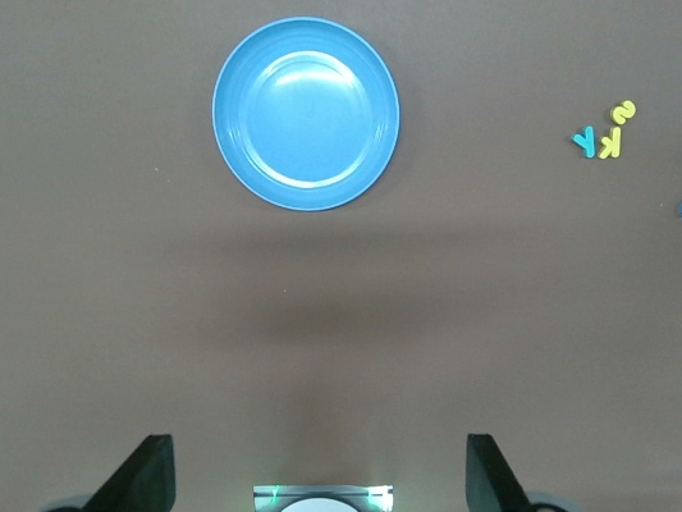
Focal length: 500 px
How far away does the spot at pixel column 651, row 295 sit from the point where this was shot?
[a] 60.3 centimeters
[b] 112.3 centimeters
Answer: [a] 60.3 centimeters
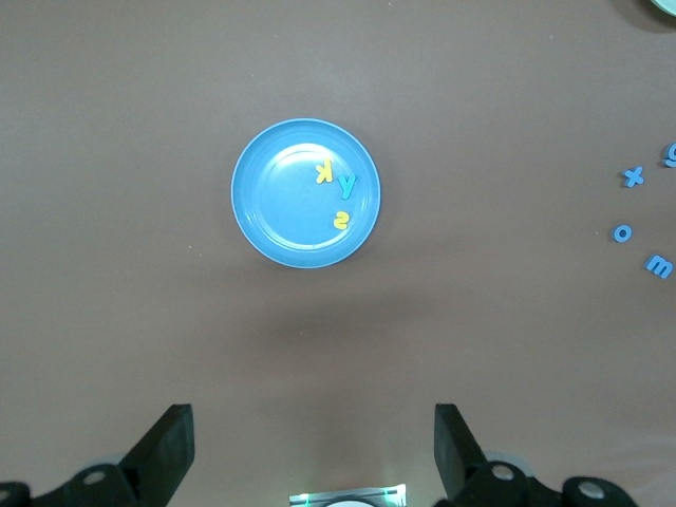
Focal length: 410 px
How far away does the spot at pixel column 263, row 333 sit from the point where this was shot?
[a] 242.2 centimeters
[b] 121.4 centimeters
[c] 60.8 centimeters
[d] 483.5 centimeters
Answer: [c] 60.8 centimeters
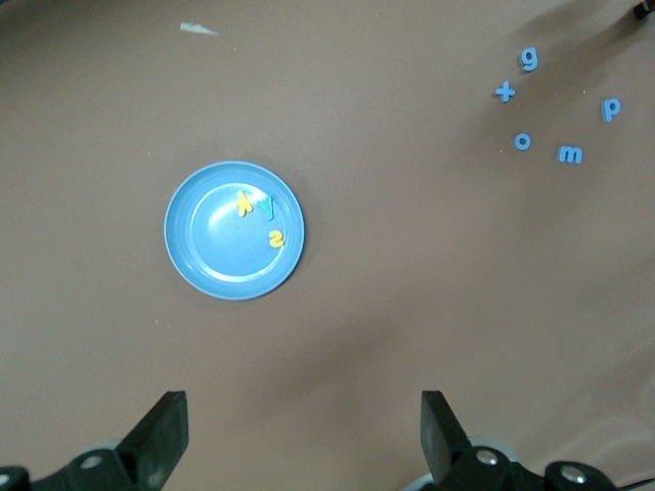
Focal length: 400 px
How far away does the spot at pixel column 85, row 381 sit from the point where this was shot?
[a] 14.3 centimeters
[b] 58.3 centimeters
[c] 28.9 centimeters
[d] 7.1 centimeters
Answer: [b] 58.3 centimeters
